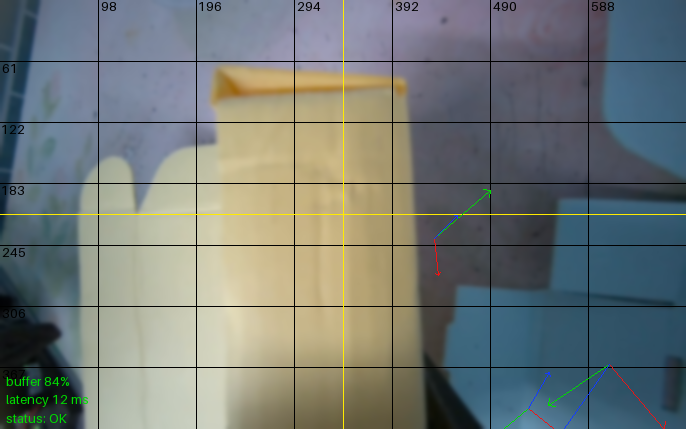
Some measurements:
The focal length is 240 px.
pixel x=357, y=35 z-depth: 6.1 in.
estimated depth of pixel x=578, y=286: 3.9 in.
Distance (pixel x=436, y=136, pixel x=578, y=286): 3.5 in.
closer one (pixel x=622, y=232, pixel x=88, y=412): Pixel x=622, y=232.
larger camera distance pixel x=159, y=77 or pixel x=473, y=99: Pixel x=159, y=77.
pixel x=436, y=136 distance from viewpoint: 5.2 in.
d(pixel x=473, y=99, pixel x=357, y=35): 3.3 in.
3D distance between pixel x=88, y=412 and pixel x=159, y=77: 10.3 in.
